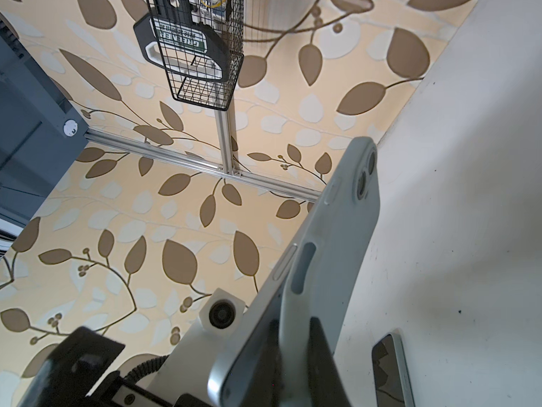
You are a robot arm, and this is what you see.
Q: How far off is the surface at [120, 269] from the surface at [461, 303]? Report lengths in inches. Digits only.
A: 33.7
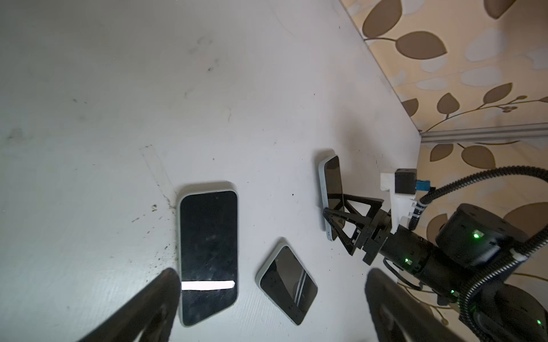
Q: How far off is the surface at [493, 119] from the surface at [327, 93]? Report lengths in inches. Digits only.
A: 24.8
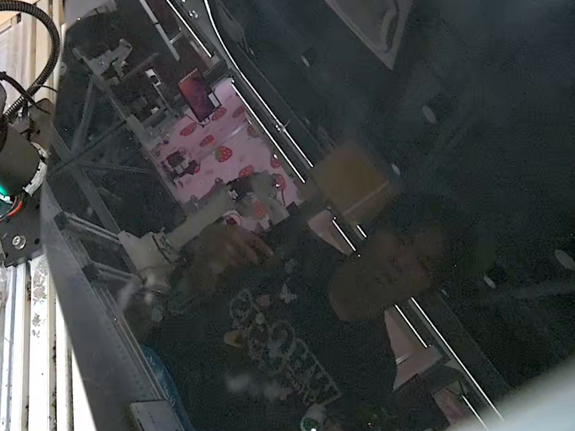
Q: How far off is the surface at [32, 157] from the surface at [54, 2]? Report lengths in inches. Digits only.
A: 11.4
